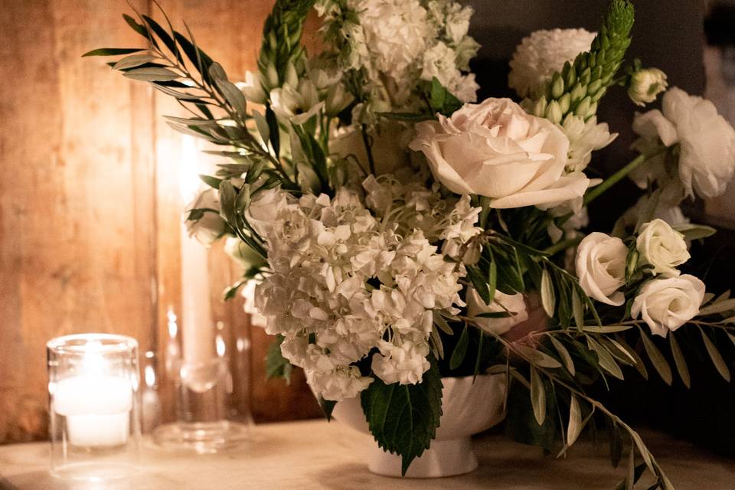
Estimate how far from the lens the glass cylinder vase @ (94, 406) is.
A: 0.677 m
B: 1.169 m
Answer: B
Kindly provide the distance between the spot at pixel (184, 11) and the glass cylinder vase @ (94, 406).
A: 0.154 m
B: 0.381 m
C: 0.242 m
Answer: B
Quick one: depth of the white hydrangea @ (352, 282)?
A: 0.512 m
B: 0.983 m
Answer: B
depth from camera for the spot at pixel (297, 279)
A: 0.629 m
B: 1.000 m
Answer: B
